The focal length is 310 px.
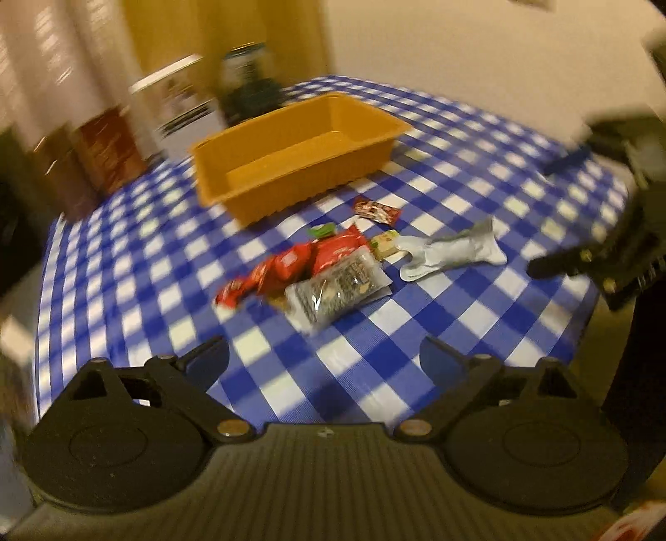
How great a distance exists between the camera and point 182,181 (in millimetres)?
489

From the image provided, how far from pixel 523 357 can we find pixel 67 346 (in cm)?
48.6

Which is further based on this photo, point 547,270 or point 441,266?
point 441,266

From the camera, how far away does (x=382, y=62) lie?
2.067 ft

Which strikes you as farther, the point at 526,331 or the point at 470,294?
the point at 470,294

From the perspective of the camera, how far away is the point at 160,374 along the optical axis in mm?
78

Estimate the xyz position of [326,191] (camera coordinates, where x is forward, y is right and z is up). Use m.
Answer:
(0.391, 0.002, 0.092)

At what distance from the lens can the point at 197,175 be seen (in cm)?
35.9

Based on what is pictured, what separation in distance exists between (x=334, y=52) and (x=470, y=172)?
61.3 centimetres

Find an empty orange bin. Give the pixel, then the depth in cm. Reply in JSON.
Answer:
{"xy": [267, 196], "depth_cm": 34.7}

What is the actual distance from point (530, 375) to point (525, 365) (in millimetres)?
167

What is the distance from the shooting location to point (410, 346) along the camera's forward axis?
234 millimetres

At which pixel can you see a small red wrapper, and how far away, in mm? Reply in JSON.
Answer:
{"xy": [377, 210], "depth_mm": 333}

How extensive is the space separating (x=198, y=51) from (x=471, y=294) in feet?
2.341

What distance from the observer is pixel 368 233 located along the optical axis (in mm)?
328

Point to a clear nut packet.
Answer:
[337,291]

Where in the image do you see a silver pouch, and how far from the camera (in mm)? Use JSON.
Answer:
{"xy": [454, 250], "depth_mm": 266}

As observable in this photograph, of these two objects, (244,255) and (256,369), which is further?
(244,255)

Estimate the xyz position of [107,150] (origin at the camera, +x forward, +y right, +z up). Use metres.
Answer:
(0.463, -0.418, 0.217)

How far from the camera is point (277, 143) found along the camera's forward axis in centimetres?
48.3

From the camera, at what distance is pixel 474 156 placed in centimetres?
39.9
